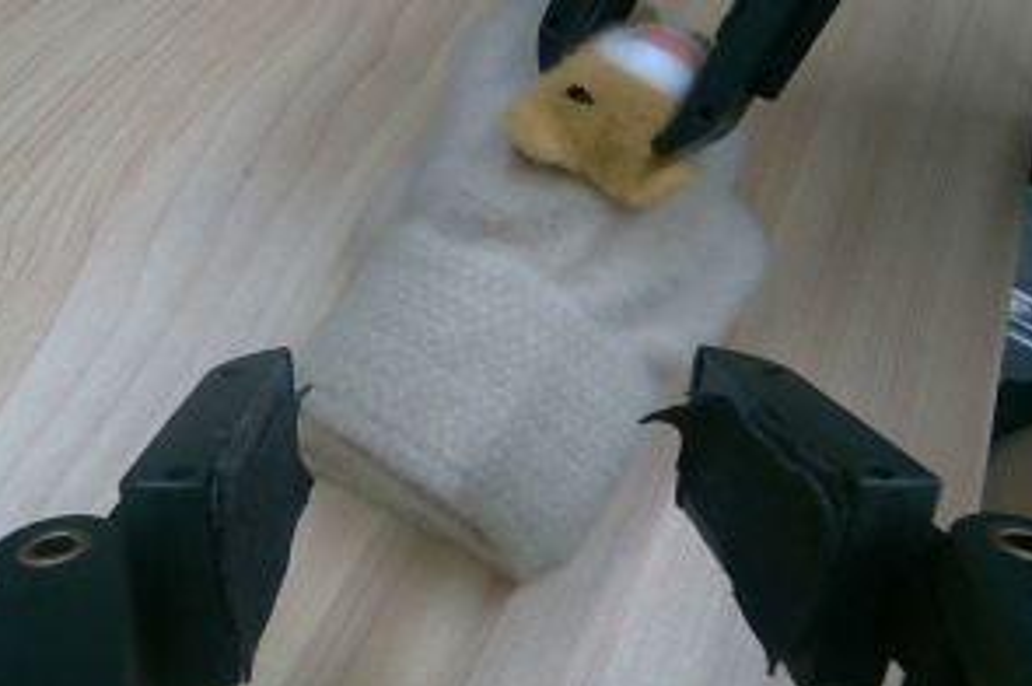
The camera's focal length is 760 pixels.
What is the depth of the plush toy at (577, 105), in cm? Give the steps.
True size ~ 2.9 cm
Edges: (524, 100), (670, 116)
Apparent size = sqrt((670 - 524)**2 + (116 - 100)**2) = 147 px
Distance = focal length * true size / apparent size = 760 * 2.9 / 147 = 15.0 cm
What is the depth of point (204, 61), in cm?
24.7
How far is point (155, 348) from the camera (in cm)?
19.5
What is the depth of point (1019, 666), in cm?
5.6
